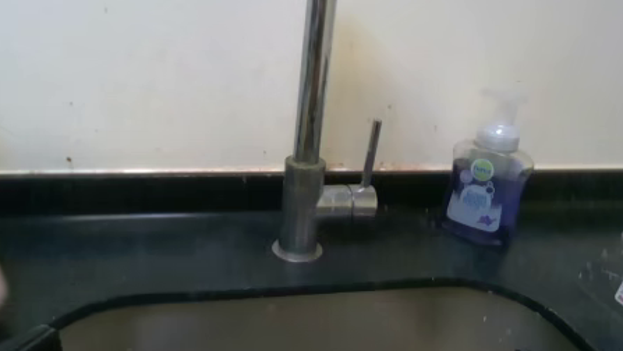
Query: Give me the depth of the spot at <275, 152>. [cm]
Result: 51.4 cm.
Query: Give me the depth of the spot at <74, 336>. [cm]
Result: 32.6 cm.
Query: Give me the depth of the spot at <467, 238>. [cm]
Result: 50.8 cm.
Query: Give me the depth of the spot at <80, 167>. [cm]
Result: 46.3 cm.
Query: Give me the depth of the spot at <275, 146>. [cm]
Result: 51.2 cm.
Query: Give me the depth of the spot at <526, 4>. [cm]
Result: 52.9 cm.
